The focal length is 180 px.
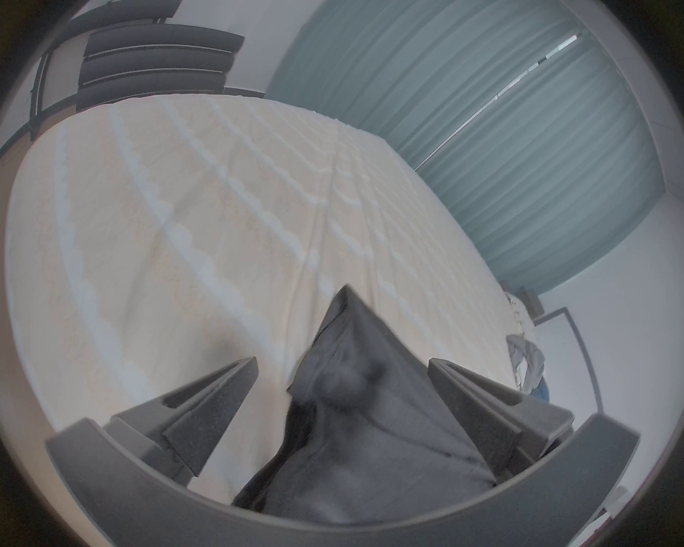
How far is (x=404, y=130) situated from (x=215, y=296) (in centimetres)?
156.6

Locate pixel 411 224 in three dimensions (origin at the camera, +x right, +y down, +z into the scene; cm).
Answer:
(16.1, -11.2, 40.1)

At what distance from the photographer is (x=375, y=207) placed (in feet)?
1.062

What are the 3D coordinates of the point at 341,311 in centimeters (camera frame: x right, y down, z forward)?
(0.0, 3.3, 16.0)

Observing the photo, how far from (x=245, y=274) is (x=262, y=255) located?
0.023 metres

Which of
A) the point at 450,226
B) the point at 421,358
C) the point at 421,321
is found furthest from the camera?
the point at 450,226

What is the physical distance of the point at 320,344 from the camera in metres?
0.134

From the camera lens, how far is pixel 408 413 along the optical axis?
13.6cm

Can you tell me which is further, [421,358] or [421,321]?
[421,321]

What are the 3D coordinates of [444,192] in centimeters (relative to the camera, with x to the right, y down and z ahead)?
(77.8, -60.8, 121.2)

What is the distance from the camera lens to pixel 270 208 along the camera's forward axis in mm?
173

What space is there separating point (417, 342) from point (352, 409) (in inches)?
5.02

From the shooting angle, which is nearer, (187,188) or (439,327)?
(187,188)

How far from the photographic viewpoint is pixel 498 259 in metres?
1.267

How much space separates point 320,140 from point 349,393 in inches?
17.69

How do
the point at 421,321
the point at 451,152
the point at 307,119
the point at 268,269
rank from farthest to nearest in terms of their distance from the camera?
the point at 451,152 > the point at 307,119 > the point at 421,321 > the point at 268,269

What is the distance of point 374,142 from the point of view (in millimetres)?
739

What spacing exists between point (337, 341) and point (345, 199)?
0.692 feet

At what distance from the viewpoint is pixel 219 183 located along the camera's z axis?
0.486 feet

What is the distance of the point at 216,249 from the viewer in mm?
120

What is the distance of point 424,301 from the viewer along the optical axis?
0.871 ft

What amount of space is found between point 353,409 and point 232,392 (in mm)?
88

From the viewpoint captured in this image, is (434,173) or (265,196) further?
(434,173)
